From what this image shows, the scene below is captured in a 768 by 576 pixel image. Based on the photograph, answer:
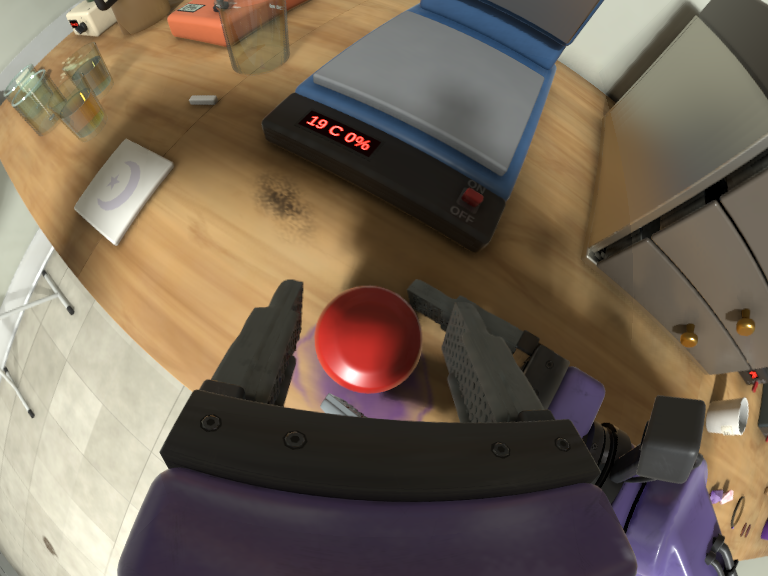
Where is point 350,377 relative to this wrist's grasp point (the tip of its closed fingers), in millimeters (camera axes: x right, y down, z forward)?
(-14, 33, 10)

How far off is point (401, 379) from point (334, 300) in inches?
2.27

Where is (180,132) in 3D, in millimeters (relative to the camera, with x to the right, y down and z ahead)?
(-210, -161, 254)

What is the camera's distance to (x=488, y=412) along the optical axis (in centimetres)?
9.6

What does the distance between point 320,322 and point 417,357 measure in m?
0.06

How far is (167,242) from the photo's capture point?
0.23 meters

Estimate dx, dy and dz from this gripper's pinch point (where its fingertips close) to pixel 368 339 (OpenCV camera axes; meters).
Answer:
(-0.005, 0.013, 0.015)

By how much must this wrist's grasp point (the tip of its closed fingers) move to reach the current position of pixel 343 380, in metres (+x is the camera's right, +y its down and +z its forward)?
(-0.018, 0.035, 0.011)

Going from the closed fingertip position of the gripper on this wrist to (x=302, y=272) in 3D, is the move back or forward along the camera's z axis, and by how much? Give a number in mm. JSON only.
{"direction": "forward", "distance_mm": 82}

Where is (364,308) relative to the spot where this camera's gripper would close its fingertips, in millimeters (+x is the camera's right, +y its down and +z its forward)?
(-7, -3, 19)

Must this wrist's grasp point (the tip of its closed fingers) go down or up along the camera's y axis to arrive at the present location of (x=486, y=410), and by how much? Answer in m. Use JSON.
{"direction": "down", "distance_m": 0.028}

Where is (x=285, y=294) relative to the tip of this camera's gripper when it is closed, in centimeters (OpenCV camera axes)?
(-3.7, -1.1, -2.6)

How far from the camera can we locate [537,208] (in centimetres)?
28.3

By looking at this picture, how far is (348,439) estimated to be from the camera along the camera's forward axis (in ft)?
0.19

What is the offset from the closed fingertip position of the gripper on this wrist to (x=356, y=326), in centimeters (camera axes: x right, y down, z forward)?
(-1.1, 0.7, 1.5)

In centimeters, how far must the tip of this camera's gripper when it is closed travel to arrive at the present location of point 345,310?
2.4

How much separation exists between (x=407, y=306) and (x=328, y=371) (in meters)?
0.06

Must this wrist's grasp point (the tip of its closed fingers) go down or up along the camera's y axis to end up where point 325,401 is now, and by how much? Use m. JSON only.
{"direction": "down", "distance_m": 0.050}

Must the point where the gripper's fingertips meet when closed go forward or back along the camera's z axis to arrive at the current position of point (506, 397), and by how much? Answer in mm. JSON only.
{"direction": "back", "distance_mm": 62}

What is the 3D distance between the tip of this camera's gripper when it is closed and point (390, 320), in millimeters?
20
